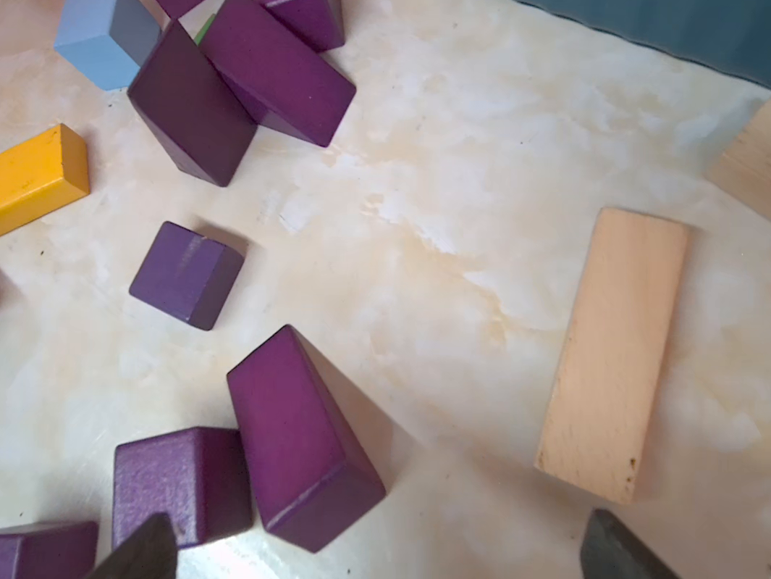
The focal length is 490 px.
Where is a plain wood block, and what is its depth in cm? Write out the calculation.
Position in the image: (624, 304)
Endpoints: (582, 487), (645, 215)
Apparent span = √((645 - 582)² + (487 - 215)²) = 279 px
Actual span ≈ 7.4 cm
Depth = focal length × actual span / apparent span = 490 × 7.4 / 279 = 13.0 cm
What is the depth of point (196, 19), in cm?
24.0
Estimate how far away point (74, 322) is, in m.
0.20
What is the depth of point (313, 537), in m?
0.14
